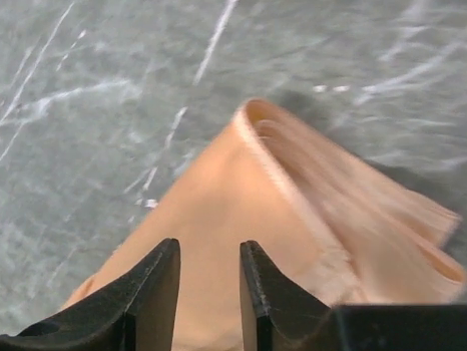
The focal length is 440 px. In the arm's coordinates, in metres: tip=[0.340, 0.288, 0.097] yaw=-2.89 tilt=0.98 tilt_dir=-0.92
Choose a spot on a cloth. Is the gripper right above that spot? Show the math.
Cloth: at (276, 189)
Going straight down, the gripper lands at: (289, 233)
Gap right in the image: about -0.007 m
Gap up in the image: about 0.021 m
Image right, in the arm's axes = (cos(yaw), sin(yaw)) = (cos(-2.89), sin(-2.89)) = (-0.969, -0.249)
Image up, in the arm's axes = (-sin(yaw), cos(yaw)) = (0.249, -0.969)
Move = gap right * image right + gap up * image up = -0.007 * (-0.969, -0.249) + 0.021 * (0.249, -0.969) = (0.012, -0.019) m
New position = tip + move = (0.340, 0.288) + (0.012, -0.019) = (0.352, 0.269) m
Distance to move = sqrt(0.012^2 + (-0.019)^2) = 0.022 m
Lined up (within 0.02 m)? 0.022 >= 0.02, so no
